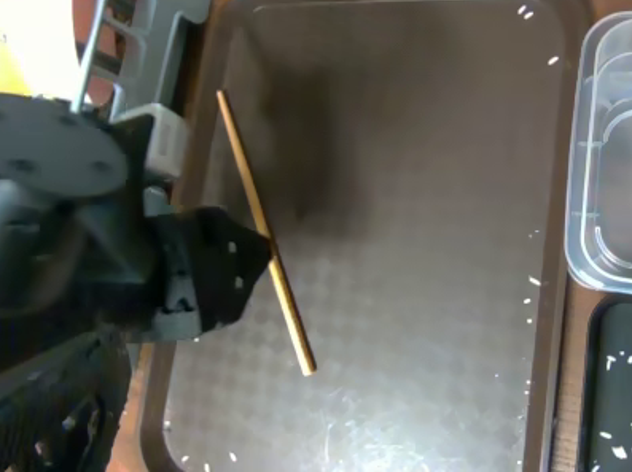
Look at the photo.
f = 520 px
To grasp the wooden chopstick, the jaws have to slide left.
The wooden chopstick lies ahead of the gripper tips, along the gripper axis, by 22 centimetres.
